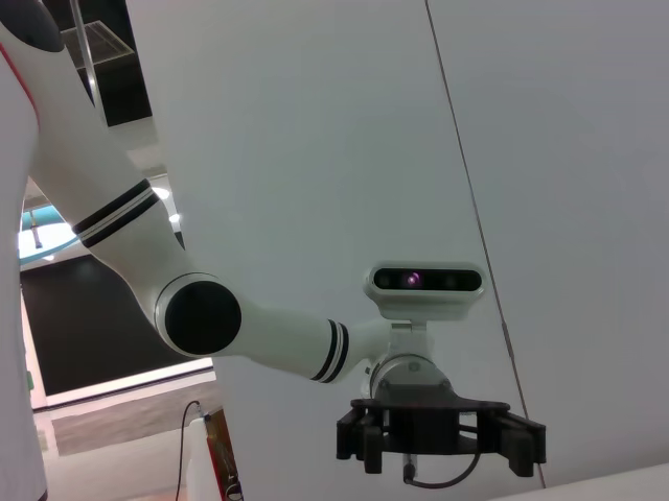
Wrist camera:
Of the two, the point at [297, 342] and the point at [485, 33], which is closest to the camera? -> point at [297, 342]
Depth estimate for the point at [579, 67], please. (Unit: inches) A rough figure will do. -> 30
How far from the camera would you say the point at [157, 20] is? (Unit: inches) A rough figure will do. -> 33
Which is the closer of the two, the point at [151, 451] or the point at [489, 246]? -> point at [489, 246]
